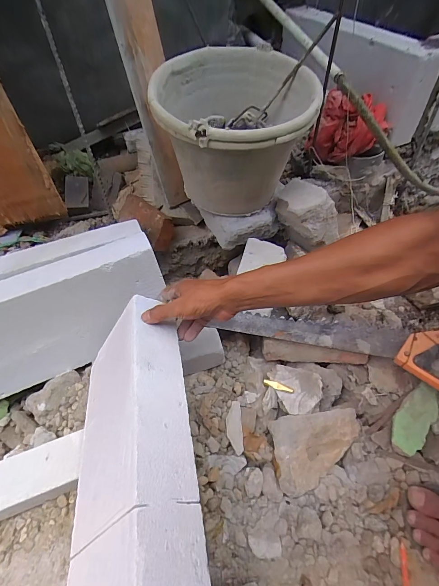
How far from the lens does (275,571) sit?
437mm

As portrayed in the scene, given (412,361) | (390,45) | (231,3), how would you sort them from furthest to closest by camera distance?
(231,3), (390,45), (412,361)

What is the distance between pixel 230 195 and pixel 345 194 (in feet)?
1.363

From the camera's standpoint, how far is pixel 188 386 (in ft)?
1.950

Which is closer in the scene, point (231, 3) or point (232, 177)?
point (232, 177)

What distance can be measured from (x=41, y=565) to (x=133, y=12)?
90.3cm

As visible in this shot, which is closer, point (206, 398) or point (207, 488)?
point (207, 488)

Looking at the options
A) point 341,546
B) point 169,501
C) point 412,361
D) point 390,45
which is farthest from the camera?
point 390,45

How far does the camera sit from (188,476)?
34.5 centimetres

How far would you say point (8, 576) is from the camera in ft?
1.488

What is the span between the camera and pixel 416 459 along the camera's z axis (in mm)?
519

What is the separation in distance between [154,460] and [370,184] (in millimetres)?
842

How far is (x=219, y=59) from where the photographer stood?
0.602 metres

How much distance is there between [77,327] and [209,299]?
29.9 centimetres

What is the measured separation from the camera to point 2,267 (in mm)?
550

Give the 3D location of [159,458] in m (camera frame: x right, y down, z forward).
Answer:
(-0.065, 0.180, 0.339)

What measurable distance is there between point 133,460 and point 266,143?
18.06 inches

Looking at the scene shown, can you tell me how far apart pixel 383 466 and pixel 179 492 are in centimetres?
38.4

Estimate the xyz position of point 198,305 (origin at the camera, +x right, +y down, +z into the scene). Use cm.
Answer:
(-2.8, 1.7, 43.1)

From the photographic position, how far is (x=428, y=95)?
0.726 m

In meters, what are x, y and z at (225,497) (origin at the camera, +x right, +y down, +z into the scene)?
(0.009, 0.324, 0.497)

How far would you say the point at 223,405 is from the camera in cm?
56.7

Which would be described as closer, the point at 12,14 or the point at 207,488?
the point at 207,488
